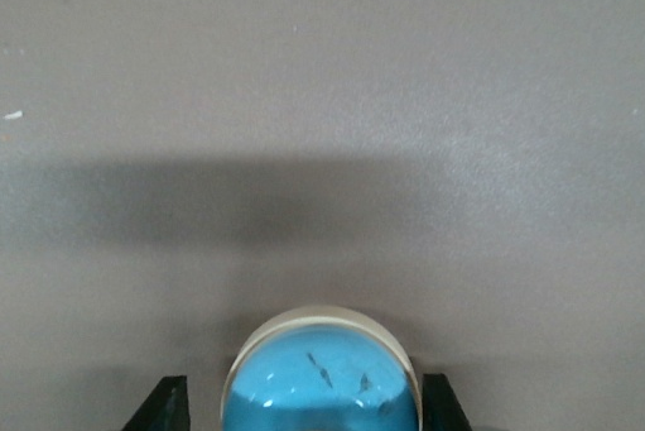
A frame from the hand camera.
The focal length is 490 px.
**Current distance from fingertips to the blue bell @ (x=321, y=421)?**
1.4 inches

